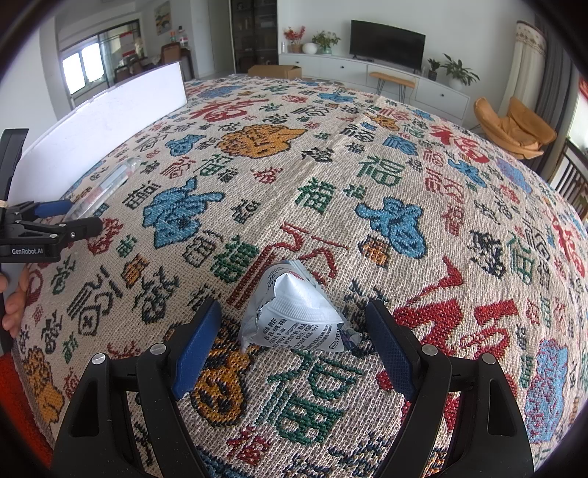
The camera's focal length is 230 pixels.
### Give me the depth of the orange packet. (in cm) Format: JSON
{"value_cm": null}

### Where in the image do you see a tube packet, and how far from the camera (in cm)? Format: JSON
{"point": [106, 187], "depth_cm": 18.3}

### Find the crumpled silver-white pyramid snack packet and give the pixel. Format: JSON
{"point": [294, 312]}

### What's the camera's distance to the point at (149, 109), in cm? Format: JSON
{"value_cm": 29.9}

